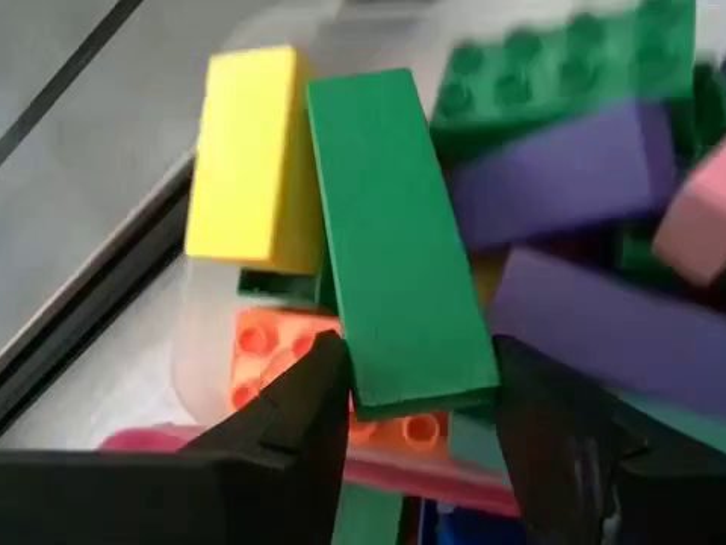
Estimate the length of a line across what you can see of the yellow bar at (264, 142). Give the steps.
True span ≈ 6.4 cm
Edges: (251, 269), (274, 47)
Apparent span = √((274 - 251)² + (269 - 47)²) = 223 px
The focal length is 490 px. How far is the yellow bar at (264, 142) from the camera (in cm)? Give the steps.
Distance = focal length × true span / apparent span = 490 × 6.4 / 223 = 14.1 cm
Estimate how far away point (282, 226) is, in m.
0.135
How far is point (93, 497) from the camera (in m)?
0.036
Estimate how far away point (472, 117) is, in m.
0.136
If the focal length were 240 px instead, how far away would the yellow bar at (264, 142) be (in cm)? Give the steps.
Distance = focal length × true span / apparent span = 240 × 6.4 / 223 = 6.9 cm
